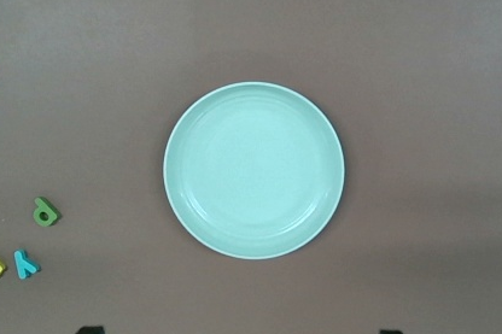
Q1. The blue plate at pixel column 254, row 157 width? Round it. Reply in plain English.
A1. Somewhere near 8 inches.

